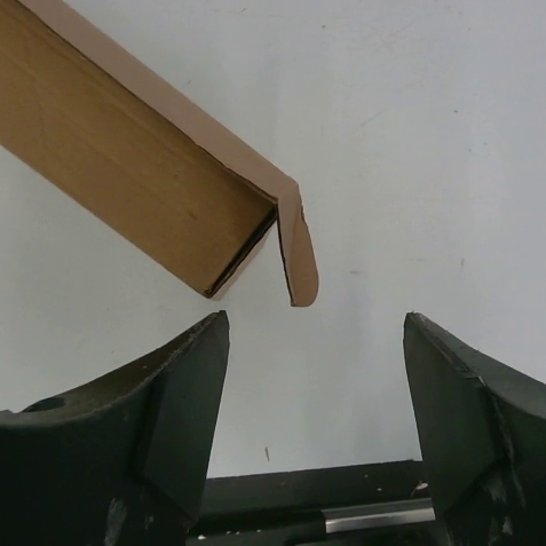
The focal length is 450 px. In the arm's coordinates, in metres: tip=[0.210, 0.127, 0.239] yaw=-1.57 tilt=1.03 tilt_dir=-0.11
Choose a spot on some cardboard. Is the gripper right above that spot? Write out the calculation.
Cardboard: at (37, 77)
Going straight down, the gripper lands at: (271, 330)
Offset right in the image ≈ -0.113 m
Offset up in the image ≈ 0.106 m
Image right, in the arm's axes = (cos(yaw), sin(yaw)) = (cos(-1.57), sin(-1.57)) = (0.001, -1.000)
Image up, in the arm's axes = (-sin(yaw), cos(yaw)) = (1.000, 0.001)
Move = offset right · image right + offset up · image up = -0.113 · (0.001, -1.000) + 0.106 · (1.000, 0.001) = (0.106, 0.113) m
Target = tip + move = (0.210, 0.127) + (0.106, 0.113) = (0.316, 0.240) m
Distance to move = √(0.106² + 0.113²) = 0.155 m
Lined up (within 0.02 m)? 0.155 ≥ 0.02, so no
